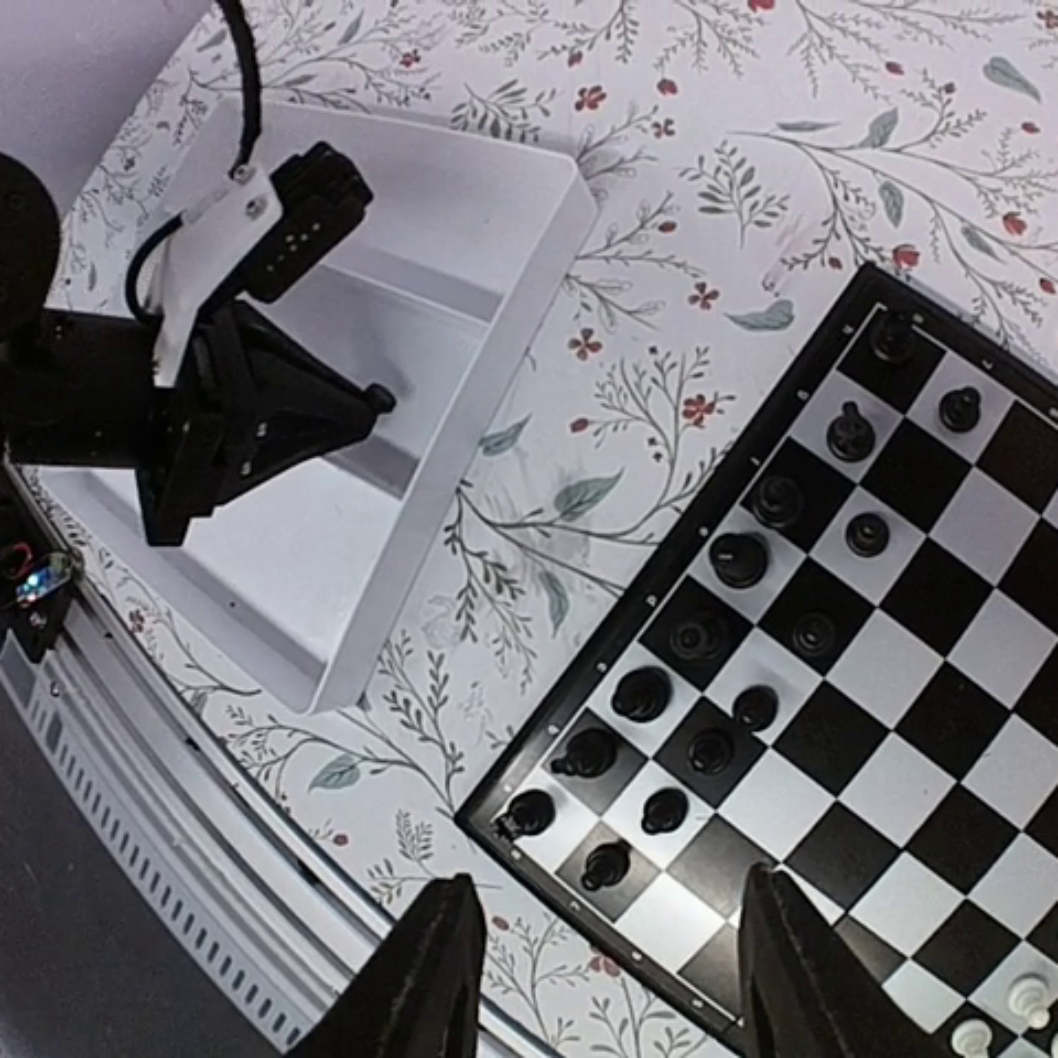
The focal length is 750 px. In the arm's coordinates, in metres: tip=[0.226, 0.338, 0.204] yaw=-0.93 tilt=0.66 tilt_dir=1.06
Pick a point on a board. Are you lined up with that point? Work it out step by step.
Board: at (946, 662)
Going straight down, the gripper lands at: (750, 737)
Error right in the picture ~ 0.072 m
Error up in the picture ~ 0.023 m
Picture right, in the arm's axes = (cos(yaw), sin(yaw)) = (cos(-0.93), sin(-0.93)) = (0.598, -0.802)
Picture up, in the arm's axes = (-sin(yaw), cos(yaw)) = (0.802, 0.598)
Move = error right * picture right + error up * picture up = 0.072 * (0.598, -0.802) + 0.023 * (0.802, 0.598) = (0.062, -0.044) m
New position = tip + move = (0.226, 0.338) + (0.062, -0.044) = (0.288, 0.294) m
Length of the move = sqrt(0.062**2 + (-0.044)**2) = 0.076 m
Lined up (within 0.02 m)? 0.076 >= 0.02, so no
